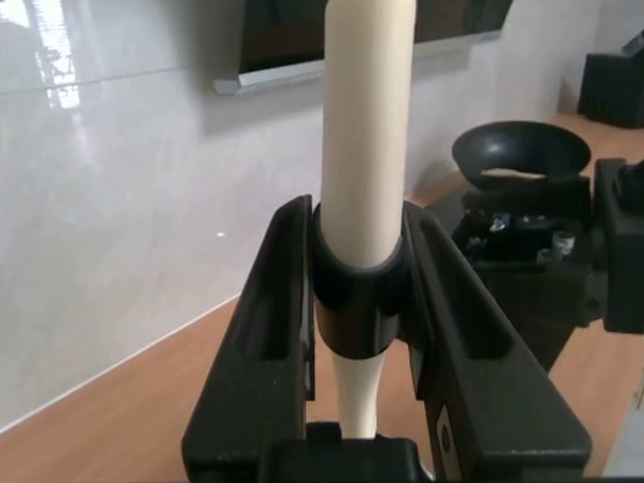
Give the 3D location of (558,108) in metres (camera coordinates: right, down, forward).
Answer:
(0.778, -0.440, 1.523)

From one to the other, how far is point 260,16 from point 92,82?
214 mm

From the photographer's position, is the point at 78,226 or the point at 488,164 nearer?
the point at 78,226

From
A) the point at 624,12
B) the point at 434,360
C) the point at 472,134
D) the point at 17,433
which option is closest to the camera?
the point at 434,360

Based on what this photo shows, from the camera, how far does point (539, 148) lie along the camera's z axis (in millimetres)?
985

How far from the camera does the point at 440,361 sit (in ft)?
0.25

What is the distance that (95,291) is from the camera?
630 millimetres

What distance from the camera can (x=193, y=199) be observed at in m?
0.71

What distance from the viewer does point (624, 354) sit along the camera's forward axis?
617mm

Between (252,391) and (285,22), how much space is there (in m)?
0.57

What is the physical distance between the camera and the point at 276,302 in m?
0.09

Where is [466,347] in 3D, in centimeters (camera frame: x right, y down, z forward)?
(2.3, 1.7, 7.4)

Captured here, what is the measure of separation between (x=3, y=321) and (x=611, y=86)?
63.13 inches

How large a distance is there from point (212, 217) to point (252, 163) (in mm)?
112

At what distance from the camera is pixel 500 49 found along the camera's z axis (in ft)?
3.74

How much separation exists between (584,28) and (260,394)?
174.8 cm

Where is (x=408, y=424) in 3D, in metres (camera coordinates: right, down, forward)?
(0.101, 0.213, 0.541)

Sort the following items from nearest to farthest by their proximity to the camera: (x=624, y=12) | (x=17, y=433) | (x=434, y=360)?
(x=434, y=360) < (x=17, y=433) < (x=624, y=12)

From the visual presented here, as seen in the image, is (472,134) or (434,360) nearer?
(434,360)

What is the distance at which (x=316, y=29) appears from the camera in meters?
0.60

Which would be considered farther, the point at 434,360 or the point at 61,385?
the point at 61,385

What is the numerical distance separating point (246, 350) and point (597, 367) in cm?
65.7

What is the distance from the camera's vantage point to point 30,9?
0.47 metres
